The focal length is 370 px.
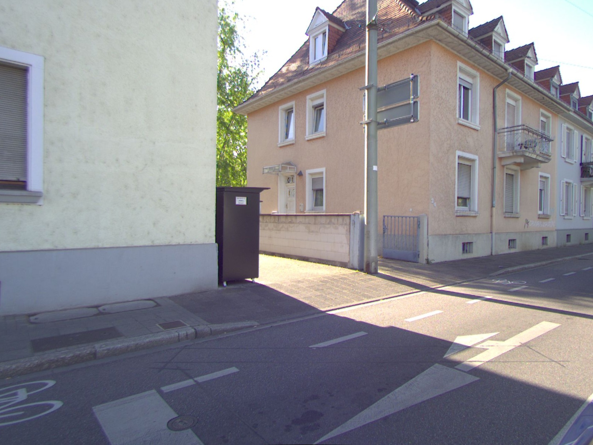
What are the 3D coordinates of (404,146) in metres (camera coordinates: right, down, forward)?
(3.78, -2.55, 12.77)

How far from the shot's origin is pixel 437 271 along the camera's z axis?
33.6ft

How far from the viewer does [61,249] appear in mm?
5668

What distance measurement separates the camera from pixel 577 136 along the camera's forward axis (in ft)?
71.2

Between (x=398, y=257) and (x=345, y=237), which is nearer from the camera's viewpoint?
(x=345, y=237)

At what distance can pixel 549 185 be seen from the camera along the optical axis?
1928cm

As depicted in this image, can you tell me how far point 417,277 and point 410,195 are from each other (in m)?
4.16

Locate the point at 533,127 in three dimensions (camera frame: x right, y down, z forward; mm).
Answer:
(9531, -3687, 14460)

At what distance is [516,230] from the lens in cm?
1623

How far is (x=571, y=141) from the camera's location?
21.7 m

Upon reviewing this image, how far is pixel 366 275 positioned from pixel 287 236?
13.2 ft

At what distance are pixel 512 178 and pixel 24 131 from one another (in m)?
17.7

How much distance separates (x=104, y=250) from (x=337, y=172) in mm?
10753

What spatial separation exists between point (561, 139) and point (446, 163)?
12353 millimetres

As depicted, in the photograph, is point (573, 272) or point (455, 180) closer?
point (573, 272)

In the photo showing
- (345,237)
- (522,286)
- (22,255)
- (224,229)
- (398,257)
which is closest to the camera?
(22,255)

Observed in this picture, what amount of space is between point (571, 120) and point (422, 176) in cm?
1545

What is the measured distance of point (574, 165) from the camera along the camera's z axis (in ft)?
70.7

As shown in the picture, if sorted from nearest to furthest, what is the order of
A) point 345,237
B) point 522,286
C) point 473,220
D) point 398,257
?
point 522,286 → point 345,237 → point 398,257 → point 473,220

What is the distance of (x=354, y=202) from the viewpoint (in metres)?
14.6

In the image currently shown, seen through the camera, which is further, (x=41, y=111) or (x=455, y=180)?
(x=455, y=180)

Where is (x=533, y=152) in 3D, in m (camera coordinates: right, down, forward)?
(9.82, -2.78, 14.90)

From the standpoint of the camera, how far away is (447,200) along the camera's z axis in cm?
1266
